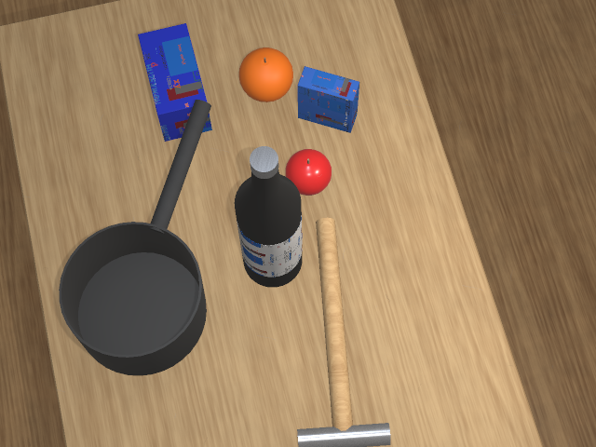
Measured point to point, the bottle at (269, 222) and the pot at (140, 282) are 0.26 m apart.
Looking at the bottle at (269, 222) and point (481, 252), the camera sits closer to the bottle at (269, 222).
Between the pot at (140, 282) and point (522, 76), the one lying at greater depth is point (522, 76).
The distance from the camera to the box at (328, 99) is 1.45 m.
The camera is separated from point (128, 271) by 1.44 m.
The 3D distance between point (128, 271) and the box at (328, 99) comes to 0.34 m.
